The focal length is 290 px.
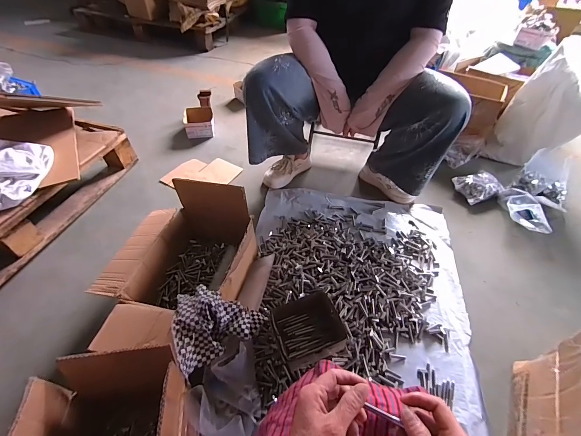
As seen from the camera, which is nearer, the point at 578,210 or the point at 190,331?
the point at 190,331

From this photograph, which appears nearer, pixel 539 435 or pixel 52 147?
pixel 539 435

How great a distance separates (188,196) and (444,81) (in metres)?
0.866

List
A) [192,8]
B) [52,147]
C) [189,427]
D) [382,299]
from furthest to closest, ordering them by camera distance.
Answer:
[192,8] → [52,147] → [382,299] → [189,427]

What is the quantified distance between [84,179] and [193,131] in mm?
542

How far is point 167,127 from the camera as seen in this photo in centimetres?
167.2

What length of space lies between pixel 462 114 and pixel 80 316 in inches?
49.75

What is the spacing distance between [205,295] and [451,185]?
1.134 m

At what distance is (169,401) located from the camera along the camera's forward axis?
515 mm

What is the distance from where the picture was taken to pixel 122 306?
2.365 feet

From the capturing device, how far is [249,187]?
4.174 feet

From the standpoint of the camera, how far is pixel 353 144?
154.5cm

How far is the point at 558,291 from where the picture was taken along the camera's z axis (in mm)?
1001

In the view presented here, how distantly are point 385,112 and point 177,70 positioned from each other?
6.334 feet

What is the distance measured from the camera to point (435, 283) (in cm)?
96.9

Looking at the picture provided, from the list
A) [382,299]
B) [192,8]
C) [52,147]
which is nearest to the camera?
[382,299]

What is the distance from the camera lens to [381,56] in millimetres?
1012

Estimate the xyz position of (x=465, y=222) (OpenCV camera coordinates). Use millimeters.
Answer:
(694, 19, 1169)

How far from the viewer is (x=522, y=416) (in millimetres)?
660

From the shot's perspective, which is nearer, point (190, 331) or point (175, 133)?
point (190, 331)

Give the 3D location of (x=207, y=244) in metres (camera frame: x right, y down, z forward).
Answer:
(-0.291, 0.093, 1.028)

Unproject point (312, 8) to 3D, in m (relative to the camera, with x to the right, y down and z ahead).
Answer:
(0.072, -0.678, 0.950)

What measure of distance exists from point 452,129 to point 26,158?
4.528 feet
